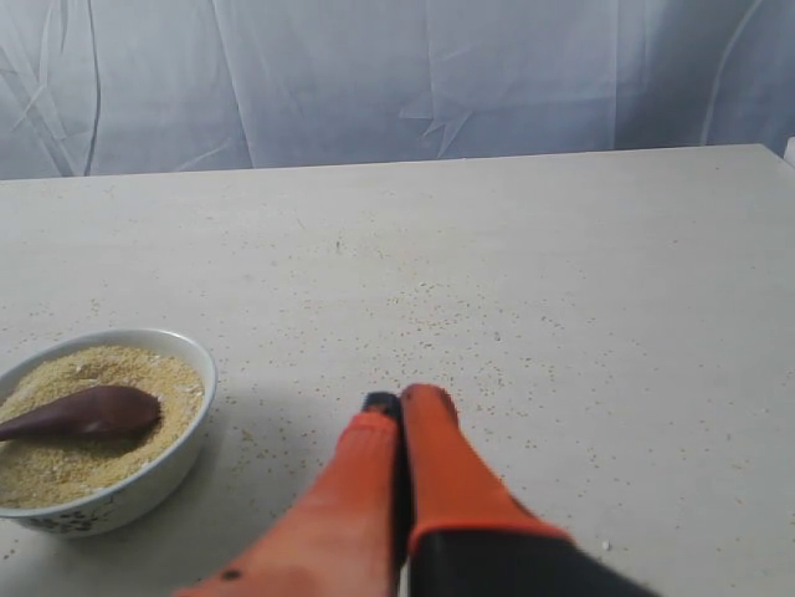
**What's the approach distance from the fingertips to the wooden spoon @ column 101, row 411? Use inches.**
around 6.7 in

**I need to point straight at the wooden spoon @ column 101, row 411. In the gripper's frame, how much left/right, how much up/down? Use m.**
left 0.149 m, down 0.101 m

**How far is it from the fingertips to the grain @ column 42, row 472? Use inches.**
around 10.1 in

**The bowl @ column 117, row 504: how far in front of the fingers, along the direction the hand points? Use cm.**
around 12.4 cm

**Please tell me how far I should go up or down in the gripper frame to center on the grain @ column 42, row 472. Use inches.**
down 4.8 in

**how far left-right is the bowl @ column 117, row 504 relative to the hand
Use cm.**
left 12.5 cm

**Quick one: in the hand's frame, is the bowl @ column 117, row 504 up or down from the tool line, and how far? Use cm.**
down 12.0 cm

